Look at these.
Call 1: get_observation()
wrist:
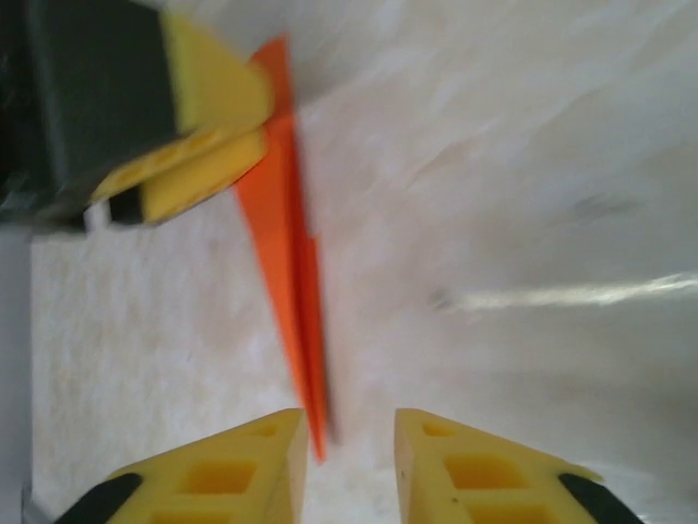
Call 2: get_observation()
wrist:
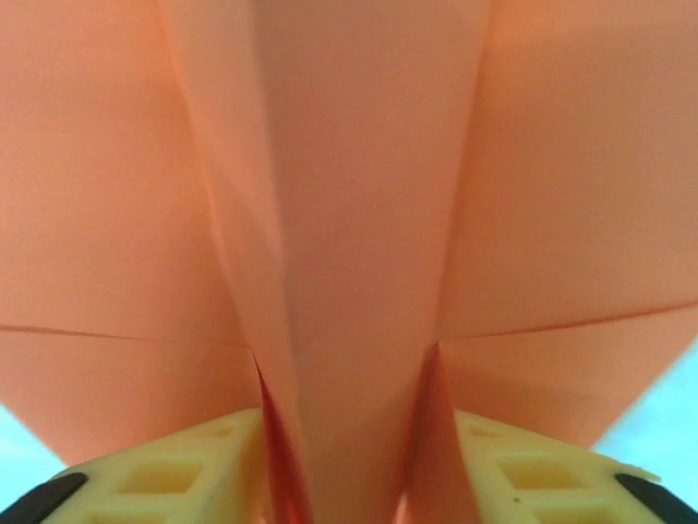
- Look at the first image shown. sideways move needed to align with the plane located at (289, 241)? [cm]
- Left 3 centimeters
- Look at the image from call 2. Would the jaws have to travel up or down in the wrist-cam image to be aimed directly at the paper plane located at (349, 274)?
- Up
